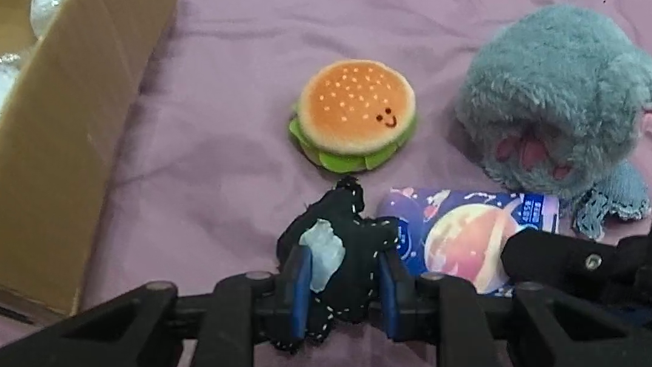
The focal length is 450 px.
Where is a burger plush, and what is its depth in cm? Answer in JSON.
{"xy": [355, 115], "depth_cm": 19.1}
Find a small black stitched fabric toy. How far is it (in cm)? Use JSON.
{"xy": [344, 230], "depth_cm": 14.5}
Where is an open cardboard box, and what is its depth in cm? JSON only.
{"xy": [48, 59], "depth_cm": 11.2}
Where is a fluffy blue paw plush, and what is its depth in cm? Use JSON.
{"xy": [557, 102], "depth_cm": 16.2}
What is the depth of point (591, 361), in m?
0.06
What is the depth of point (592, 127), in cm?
15.9
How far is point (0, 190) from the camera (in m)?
0.09
